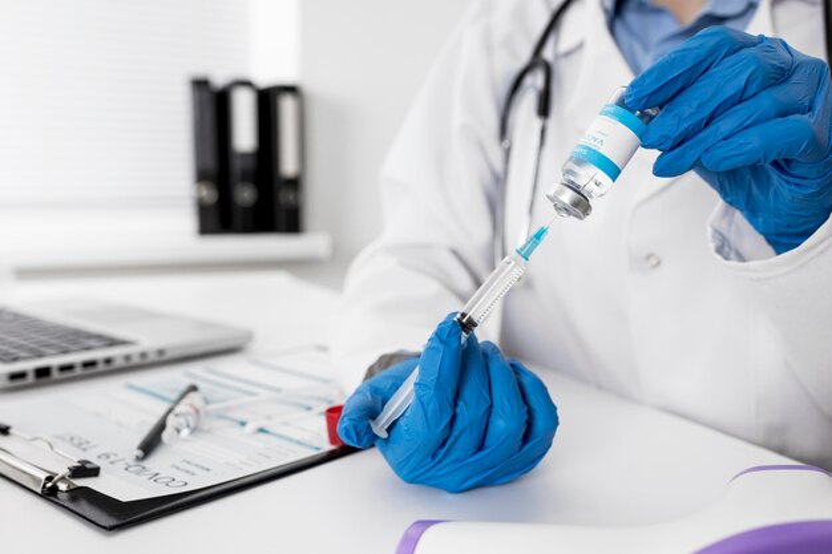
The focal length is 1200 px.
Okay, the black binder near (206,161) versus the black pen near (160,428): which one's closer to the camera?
The black pen.
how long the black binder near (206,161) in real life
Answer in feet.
Roughly 0.9 ft.
